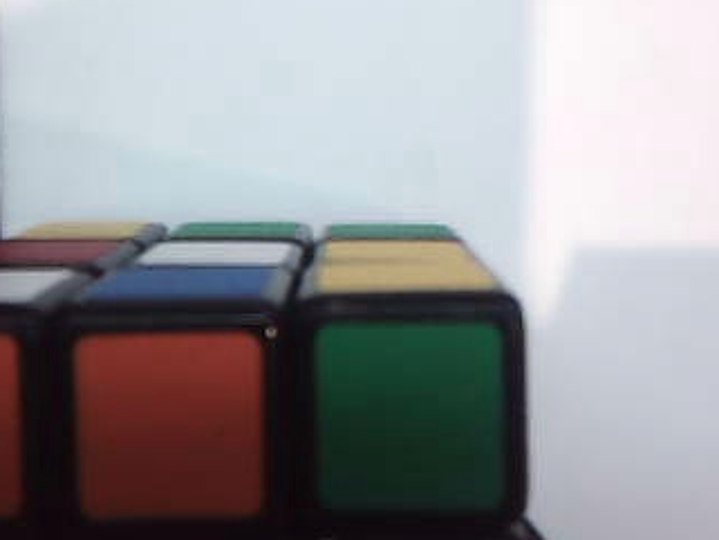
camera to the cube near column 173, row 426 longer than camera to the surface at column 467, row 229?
No.

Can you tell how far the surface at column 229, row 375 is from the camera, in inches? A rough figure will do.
3 inches.

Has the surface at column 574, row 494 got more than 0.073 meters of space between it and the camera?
Yes.

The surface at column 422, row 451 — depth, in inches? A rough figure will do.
3 inches.

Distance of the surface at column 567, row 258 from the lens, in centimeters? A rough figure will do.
14 centimeters.

